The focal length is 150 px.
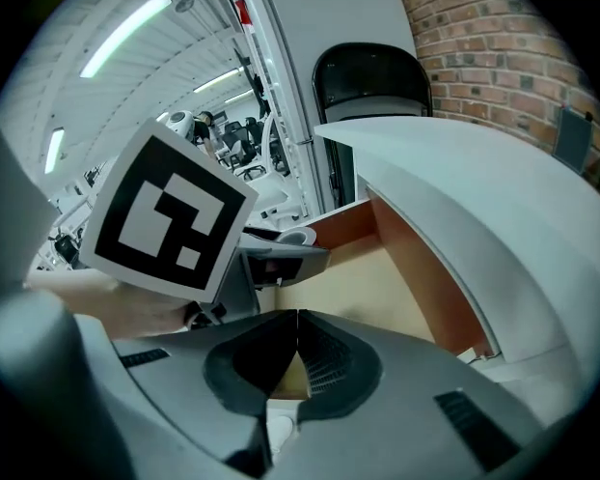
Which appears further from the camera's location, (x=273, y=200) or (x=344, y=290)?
(x=273, y=200)

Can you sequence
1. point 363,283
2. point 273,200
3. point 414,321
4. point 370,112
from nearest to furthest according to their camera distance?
point 414,321, point 363,283, point 370,112, point 273,200

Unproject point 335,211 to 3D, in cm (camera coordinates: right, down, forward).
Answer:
(7.2, -5.8, 29.0)

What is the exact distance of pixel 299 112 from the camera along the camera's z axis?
373 mm

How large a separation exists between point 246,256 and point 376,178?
196 mm

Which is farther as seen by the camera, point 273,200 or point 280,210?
point 280,210

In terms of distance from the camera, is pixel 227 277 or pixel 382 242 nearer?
pixel 227 277

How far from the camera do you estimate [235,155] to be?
1959 millimetres

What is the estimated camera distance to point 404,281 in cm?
22.8

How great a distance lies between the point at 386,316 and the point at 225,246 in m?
0.262

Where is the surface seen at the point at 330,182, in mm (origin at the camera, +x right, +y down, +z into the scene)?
(107, -207, 488)

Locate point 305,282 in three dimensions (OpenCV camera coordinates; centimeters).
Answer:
(1.2, 9.7, 32.3)

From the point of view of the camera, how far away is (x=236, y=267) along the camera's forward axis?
0.100 metres

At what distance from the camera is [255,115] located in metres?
3.044

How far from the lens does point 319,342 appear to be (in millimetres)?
62

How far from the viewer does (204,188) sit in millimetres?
72

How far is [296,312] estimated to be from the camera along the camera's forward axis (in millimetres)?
84

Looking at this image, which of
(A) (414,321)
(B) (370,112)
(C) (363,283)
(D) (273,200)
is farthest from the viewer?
(D) (273,200)

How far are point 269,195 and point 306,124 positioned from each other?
0.529 metres

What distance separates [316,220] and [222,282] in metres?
0.237

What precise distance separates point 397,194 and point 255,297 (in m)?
0.182

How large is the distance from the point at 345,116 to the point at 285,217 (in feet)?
3.320

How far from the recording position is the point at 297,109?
366mm
